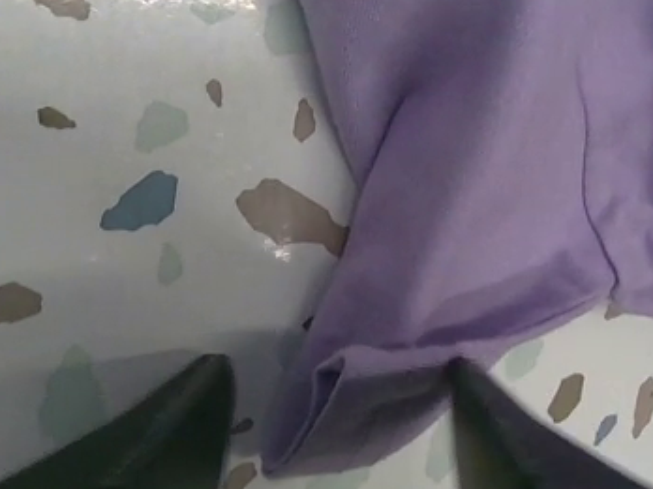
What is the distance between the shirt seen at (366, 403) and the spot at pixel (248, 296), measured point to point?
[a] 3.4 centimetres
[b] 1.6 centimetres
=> a
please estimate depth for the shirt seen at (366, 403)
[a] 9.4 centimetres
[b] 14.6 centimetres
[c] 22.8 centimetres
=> b
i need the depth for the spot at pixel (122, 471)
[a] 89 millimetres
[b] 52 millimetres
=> a
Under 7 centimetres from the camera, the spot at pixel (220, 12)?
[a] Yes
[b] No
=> b
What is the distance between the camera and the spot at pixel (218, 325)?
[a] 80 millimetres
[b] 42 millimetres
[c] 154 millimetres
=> c
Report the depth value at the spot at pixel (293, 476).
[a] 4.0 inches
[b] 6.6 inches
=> b
